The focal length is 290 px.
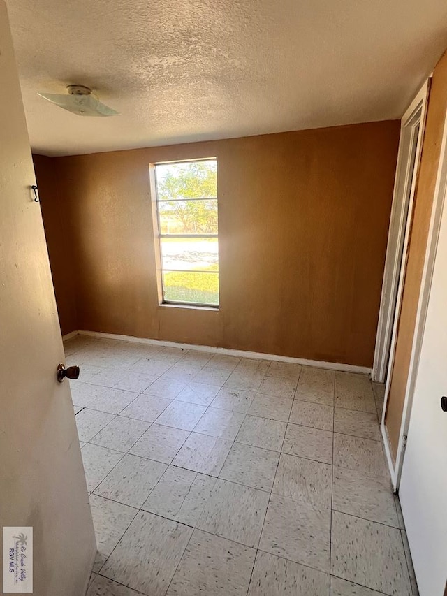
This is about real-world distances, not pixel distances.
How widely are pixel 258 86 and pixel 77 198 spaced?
2.76 metres

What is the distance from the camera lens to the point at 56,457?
106cm

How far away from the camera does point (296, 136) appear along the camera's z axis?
2652 mm

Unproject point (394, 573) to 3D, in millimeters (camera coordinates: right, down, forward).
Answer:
(745, 1203, 1263)

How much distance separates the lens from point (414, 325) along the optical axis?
1.55 meters

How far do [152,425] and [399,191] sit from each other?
2768 millimetres

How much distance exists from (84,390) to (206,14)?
9.34ft

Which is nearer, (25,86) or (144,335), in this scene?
(25,86)

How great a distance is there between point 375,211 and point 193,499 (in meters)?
2.62

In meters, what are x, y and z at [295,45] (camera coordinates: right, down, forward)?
(0.33, -1.17, 1.35)

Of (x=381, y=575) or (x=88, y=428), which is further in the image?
(x=88, y=428)

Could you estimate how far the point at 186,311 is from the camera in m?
3.49

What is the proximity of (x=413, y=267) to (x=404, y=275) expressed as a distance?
241 millimetres

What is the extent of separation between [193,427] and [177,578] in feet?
3.23

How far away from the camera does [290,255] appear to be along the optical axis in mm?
2896

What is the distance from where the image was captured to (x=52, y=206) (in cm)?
366

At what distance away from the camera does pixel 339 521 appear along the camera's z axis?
1.49 meters

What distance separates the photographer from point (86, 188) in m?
3.53

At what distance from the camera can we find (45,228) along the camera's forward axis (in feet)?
11.7

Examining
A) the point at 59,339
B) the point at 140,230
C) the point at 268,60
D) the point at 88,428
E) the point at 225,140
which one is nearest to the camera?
the point at 59,339

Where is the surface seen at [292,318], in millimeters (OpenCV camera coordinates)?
(723, 213, 3043)

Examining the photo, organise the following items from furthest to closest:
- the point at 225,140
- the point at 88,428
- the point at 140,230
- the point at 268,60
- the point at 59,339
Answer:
1. the point at 140,230
2. the point at 225,140
3. the point at 88,428
4. the point at 268,60
5. the point at 59,339
